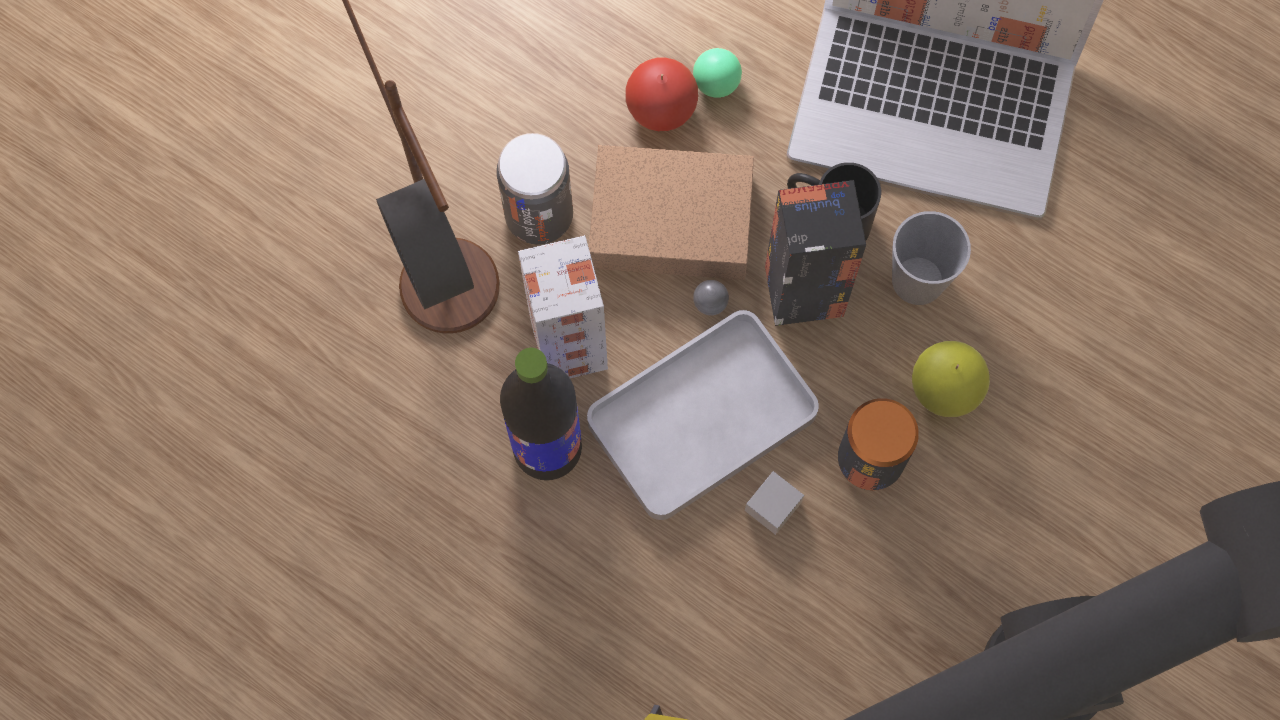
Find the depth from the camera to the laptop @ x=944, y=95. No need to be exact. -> 2.1 m.
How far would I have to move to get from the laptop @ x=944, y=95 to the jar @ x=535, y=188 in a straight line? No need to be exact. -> 0.5 m.
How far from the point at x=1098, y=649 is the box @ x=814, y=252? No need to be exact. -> 0.6 m.
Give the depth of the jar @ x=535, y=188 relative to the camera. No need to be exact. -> 1.9 m.
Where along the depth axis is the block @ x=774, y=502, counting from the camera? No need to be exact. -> 1.9 m.
